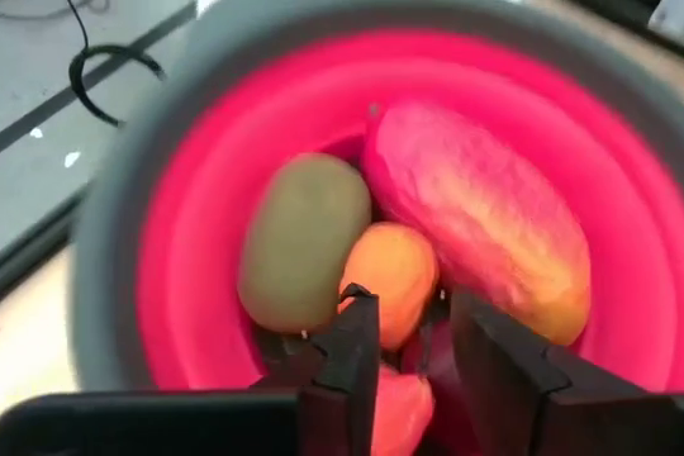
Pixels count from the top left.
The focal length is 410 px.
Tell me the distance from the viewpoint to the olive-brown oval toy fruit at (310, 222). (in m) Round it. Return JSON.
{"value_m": 0.15}
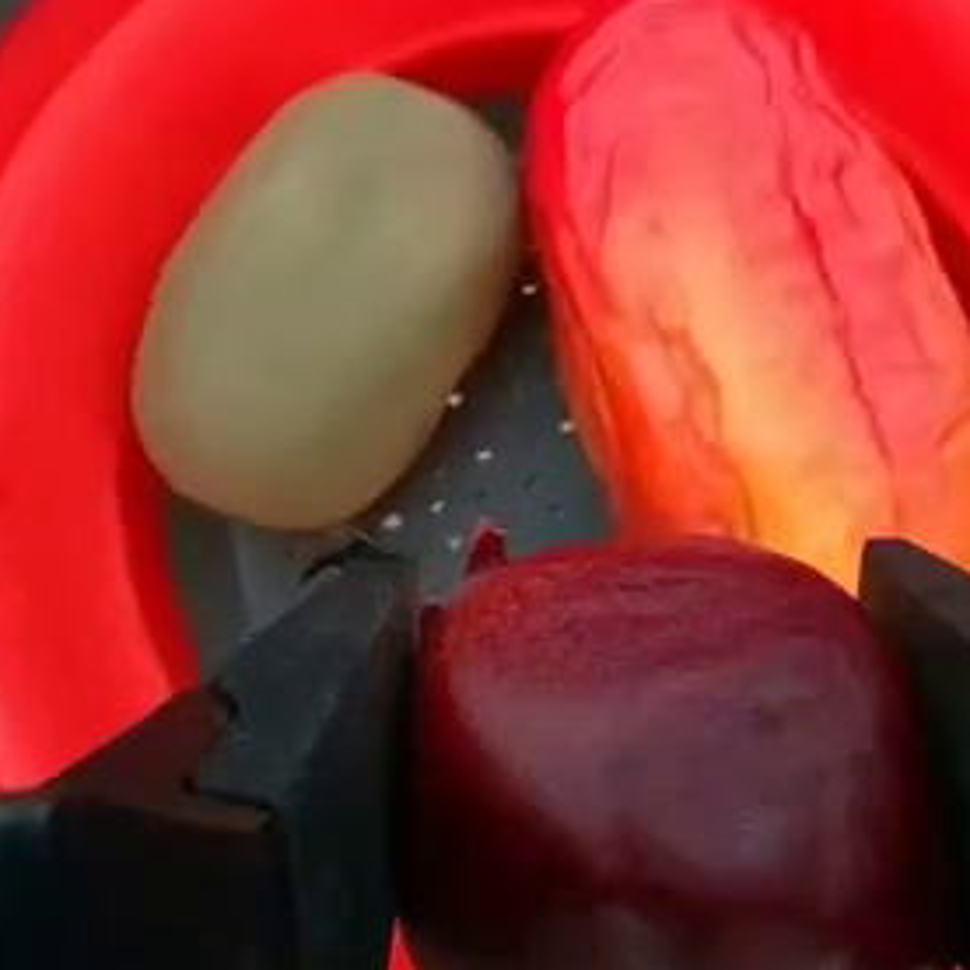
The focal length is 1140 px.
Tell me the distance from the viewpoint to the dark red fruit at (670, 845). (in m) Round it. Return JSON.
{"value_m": 0.07}
